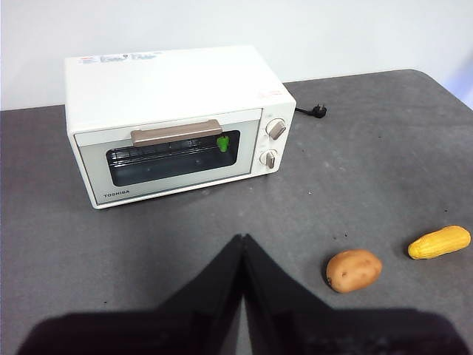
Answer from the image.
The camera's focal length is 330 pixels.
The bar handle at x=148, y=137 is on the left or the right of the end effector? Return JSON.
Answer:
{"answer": "left"}
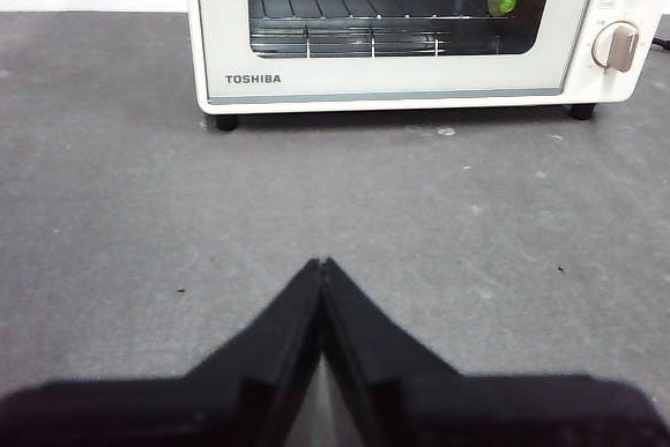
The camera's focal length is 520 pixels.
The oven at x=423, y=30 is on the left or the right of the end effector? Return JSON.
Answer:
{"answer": "right"}
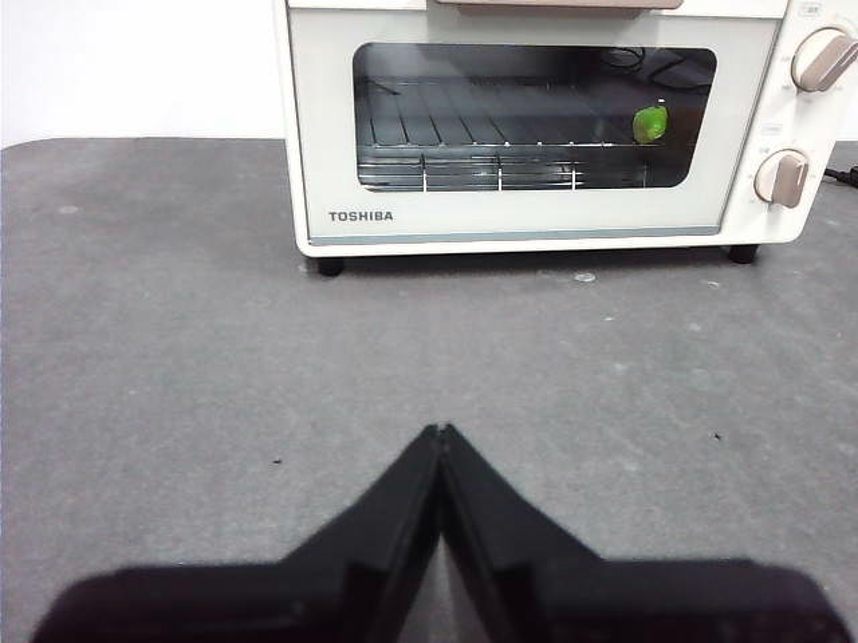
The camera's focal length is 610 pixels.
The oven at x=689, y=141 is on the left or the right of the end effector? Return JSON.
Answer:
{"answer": "right"}
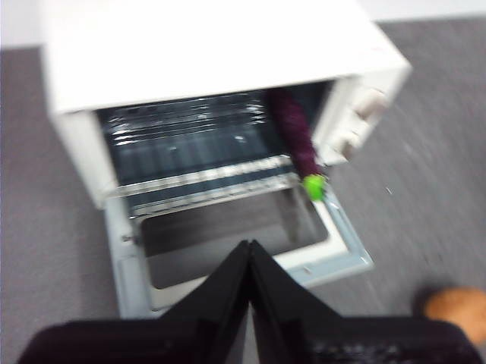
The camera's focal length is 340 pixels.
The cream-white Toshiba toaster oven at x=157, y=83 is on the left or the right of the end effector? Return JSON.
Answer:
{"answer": "left"}
